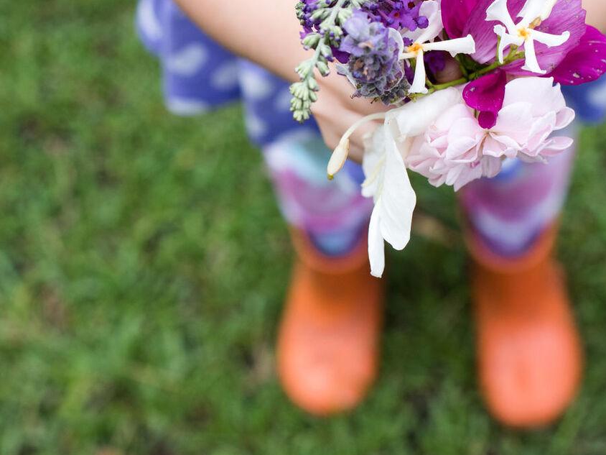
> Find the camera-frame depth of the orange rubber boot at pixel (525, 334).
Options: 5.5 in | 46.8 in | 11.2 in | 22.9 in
46.8 in
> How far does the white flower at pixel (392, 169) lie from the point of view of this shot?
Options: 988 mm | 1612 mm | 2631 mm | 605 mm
605 mm
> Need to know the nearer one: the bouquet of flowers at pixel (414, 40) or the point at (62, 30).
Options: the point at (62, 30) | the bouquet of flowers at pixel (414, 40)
the bouquet of flowers at pixel (414, 40)
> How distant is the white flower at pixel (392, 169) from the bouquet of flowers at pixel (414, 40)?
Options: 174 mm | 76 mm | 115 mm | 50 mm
50 mm
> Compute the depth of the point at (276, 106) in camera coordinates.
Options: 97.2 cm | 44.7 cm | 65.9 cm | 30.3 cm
97.2 cm
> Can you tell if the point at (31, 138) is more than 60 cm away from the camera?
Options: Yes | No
Yes
